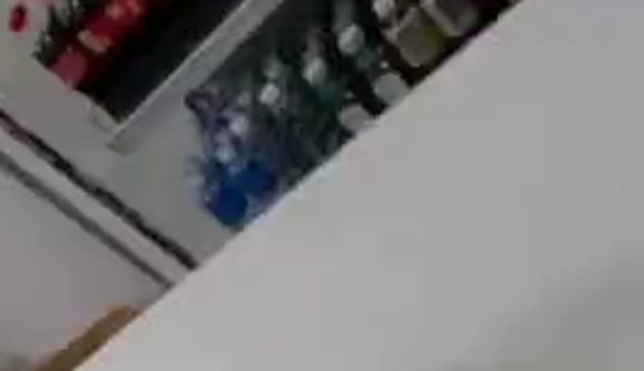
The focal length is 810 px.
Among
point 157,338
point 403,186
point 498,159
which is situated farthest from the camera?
point 157,338

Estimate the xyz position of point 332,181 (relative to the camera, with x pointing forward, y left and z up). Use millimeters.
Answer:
(460, -6, 1)

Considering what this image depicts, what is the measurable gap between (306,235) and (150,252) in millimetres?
1920

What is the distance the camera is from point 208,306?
1.609 feet

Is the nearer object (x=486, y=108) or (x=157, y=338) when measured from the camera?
(x=486, y=108)

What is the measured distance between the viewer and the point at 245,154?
138.0 centimetres

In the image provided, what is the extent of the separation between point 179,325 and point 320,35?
3.074ft

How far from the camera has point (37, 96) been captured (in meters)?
2.093

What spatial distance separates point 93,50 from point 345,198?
958 mm

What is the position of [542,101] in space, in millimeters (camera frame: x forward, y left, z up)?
(359, -95, 35)

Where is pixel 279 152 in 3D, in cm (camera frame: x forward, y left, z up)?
(136.3, 7.2, 5.1)

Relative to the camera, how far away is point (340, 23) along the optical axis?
1381 millimetres

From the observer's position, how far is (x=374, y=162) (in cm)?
43.9

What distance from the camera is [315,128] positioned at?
134.6 centimetres

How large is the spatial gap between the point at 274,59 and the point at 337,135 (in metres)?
0.178

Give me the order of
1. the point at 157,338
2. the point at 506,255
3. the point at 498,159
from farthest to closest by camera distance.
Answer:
the point at 157,338 > the point at 498,159 > the point at 506,255

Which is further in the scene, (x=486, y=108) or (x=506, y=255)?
(x=486, y=108)

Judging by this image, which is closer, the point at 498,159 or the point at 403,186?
the point at 498,159

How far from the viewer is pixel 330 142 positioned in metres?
1.358

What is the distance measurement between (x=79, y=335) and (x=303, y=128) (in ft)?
4.883

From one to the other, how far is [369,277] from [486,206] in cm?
6.6

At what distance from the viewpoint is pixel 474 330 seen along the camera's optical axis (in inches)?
11.71

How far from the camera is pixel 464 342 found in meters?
0.297
